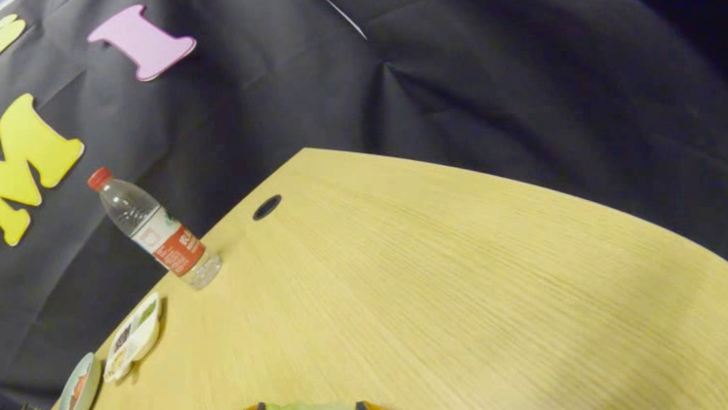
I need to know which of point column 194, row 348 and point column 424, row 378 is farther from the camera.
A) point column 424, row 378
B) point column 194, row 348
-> B) point column 194, row 348
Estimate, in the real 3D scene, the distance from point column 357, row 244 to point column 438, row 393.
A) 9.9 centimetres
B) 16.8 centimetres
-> B) 16.8 centimetres
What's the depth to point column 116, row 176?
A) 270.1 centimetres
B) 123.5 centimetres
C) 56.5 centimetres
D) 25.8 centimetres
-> C) 56.5 centimetres
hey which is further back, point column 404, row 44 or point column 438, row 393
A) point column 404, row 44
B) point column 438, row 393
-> A) point column 404, row 44
